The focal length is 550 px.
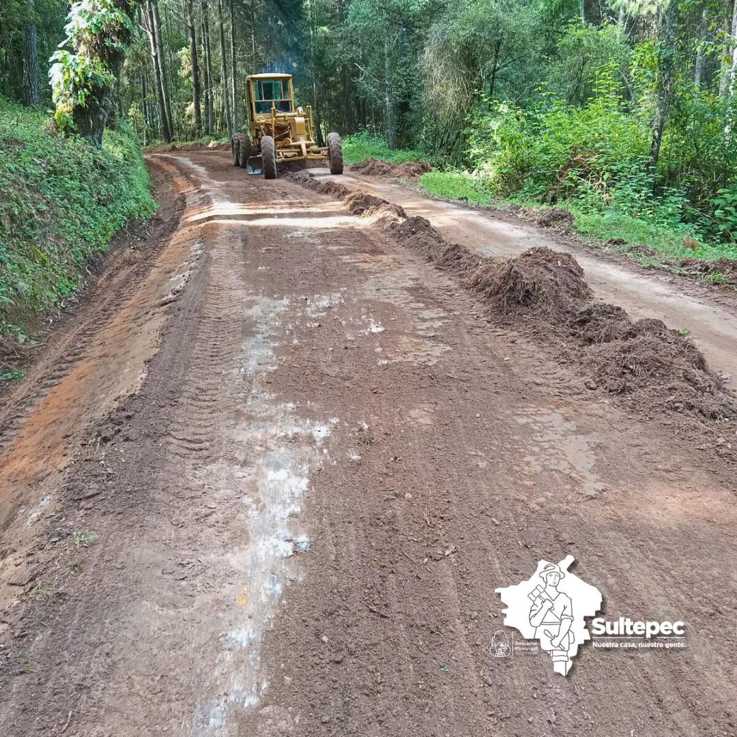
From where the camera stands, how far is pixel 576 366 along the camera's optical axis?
4.77 m

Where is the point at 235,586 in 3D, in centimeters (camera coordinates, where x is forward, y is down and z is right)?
(271, 108, -66)

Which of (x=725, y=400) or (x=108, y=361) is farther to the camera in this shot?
(x=108, y=361)

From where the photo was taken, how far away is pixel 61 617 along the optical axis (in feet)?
8.37

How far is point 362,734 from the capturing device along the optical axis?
2.06 metres

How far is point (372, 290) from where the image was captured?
673 centimetres

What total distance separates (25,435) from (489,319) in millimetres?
4426

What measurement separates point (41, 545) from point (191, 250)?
6.62 m

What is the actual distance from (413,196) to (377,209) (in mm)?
3516

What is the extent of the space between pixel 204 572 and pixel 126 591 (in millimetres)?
367

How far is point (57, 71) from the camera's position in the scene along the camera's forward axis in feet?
37.2

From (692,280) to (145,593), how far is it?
7.37 m

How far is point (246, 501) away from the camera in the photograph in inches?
129

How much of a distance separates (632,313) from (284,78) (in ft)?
53.7

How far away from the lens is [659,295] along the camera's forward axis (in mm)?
6645

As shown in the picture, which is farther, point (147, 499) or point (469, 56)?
point (469, 56)

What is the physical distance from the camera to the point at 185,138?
125 feet

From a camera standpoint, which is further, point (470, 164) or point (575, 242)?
point (470, 164)

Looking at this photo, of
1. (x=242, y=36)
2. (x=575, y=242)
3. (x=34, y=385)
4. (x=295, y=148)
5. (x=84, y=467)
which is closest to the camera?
(x=84, y=467)

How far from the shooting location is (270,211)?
457 inches

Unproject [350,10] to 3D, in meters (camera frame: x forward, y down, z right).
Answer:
(26.97, -17.59, -0.89)

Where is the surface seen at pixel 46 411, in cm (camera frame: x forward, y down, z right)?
(473, 37, -278)

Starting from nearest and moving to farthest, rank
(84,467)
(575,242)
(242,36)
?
(84,467)
(575,242)
(242,36)
